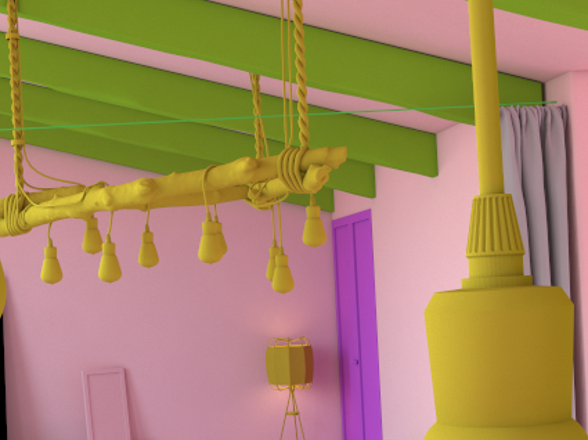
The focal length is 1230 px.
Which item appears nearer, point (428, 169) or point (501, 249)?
point (501, 249)

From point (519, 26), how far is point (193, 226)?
660 cm

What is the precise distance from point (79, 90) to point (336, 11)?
104 inches

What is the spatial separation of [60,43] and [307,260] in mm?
4565

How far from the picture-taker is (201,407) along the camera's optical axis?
1158cm

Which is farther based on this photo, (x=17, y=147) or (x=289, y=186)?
(x=17, y=147)

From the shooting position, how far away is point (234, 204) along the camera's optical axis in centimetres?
1175

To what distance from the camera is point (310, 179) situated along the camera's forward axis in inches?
192

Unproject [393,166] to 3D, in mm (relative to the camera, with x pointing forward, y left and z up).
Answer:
(8271, -664, 354)

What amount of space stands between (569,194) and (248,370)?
6110mm

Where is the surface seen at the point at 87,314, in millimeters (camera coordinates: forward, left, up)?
(11459, 1941, -892)

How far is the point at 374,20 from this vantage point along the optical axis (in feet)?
19.0

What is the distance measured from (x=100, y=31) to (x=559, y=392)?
5.67m

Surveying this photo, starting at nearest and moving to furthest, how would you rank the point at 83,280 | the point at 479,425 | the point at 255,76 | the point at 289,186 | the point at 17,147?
the point at 479,425
the point at 289,186
the point at 17,147
the point at 255,76
the point at 83,280

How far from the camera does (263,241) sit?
11.8 meters

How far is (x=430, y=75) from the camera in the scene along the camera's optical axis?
6.21 m

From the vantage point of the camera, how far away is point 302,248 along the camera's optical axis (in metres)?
11.8

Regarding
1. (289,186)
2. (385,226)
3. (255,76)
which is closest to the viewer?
(289,186)

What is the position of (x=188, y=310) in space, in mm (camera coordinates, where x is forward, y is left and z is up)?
(11620, 1002, -863)

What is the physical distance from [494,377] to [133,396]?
11.2 m

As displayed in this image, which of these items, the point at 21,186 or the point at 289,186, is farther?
the point at 21,186

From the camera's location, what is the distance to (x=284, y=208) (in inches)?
466

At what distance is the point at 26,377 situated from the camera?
11.3 meters
